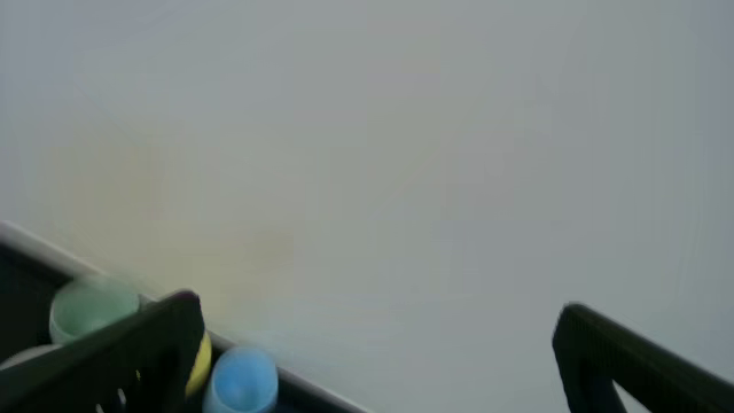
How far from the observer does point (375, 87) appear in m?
0.344

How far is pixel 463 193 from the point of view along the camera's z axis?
37.5 centimetres

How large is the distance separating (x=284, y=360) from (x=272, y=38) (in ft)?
1.189

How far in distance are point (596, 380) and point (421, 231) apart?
30.9cm

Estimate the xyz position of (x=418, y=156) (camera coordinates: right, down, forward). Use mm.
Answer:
(58, -50, 364)

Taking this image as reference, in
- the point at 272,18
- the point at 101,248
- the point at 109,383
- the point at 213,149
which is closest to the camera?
the point at 109,383

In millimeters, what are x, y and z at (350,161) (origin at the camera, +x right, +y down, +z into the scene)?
(-8, -46, 367)

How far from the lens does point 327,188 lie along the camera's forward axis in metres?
0.377

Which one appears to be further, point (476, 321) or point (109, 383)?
point (476, 321)

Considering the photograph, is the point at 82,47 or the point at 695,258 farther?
the point at 695,258

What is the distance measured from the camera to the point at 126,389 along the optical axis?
7.2 centimetres

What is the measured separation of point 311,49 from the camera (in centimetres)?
33.4

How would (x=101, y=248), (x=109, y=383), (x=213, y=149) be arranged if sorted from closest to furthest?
(x=109, y=383) → (x=213, y=149) → (x=101, y=248)

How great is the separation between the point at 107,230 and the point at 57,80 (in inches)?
6.06

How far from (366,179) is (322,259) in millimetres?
101

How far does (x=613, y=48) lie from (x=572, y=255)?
20.4 centimetres

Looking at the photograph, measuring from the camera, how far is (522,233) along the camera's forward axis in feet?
1.274

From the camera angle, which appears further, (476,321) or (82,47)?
(476,321)

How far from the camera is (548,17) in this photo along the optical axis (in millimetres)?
322

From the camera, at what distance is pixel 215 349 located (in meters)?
0.445

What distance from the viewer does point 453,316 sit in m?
0.424

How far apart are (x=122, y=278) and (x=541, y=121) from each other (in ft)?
1.573

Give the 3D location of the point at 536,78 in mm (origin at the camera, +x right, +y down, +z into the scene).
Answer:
(162, -118, 339)
